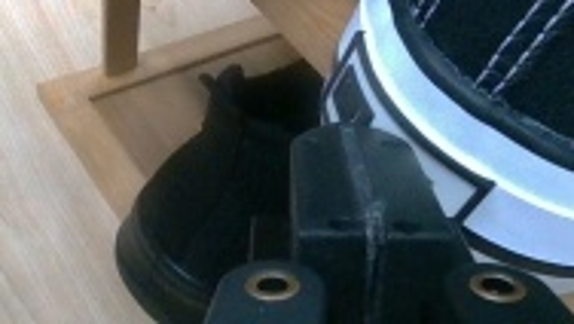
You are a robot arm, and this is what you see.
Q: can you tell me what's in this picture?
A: a close-up of a black gripper in front of a black shoe by a light wooden frame, with a black and white item with pale stitching on the right.
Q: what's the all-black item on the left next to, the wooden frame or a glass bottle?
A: the wooden frame
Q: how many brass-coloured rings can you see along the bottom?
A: two
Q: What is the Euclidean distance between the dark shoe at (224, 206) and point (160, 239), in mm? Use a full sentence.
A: In the real scene, the dark shoe at (224, 206) and point (160, 239) are separated by 39 millimeters, point to point.
